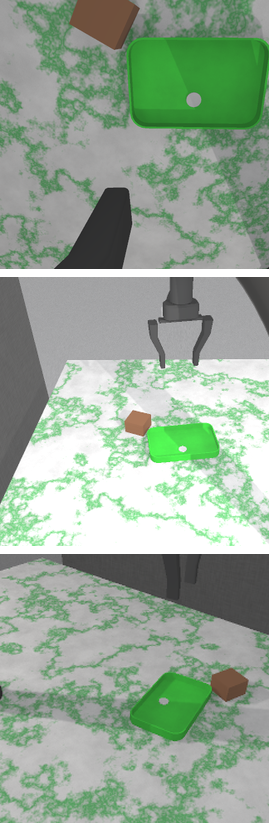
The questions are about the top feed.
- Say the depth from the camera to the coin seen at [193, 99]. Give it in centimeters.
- 30.8 centimeters
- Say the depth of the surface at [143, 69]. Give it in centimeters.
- 30.8 centimeters
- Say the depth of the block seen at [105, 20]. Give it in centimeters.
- 26.3 centimeters
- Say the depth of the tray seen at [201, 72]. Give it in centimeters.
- 29.6 centimeters
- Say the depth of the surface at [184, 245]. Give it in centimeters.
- 41.0 centimeters
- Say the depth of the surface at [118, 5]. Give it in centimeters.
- 25.5 centimeters
